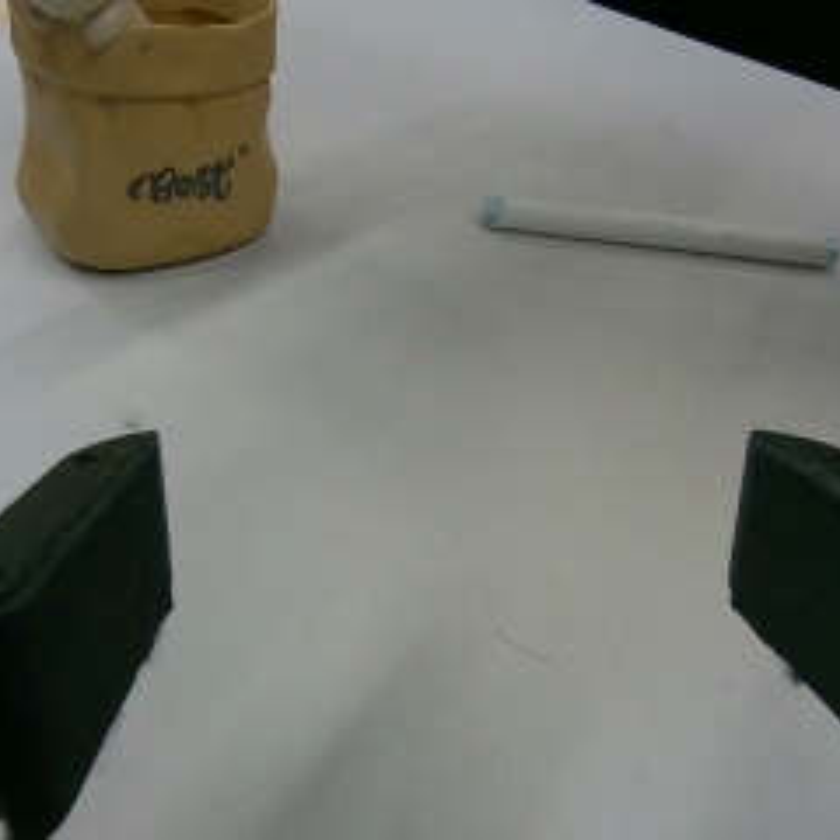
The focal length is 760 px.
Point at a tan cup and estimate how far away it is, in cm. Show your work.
Position in the image: (148, 173)
Edge pixels: (26, 134), (267, 134)
Apparent size = 267 - 26 = 241 px
Actual size ~ 7.2 cm
Depth = focal length * actual size / apparent size = 760 * 7.2 / 241 = 22.7 cm
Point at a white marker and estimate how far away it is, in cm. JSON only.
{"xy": [509, 215], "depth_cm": 29.5}
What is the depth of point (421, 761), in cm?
15.1
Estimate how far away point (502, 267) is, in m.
0.284
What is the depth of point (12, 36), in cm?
21.2
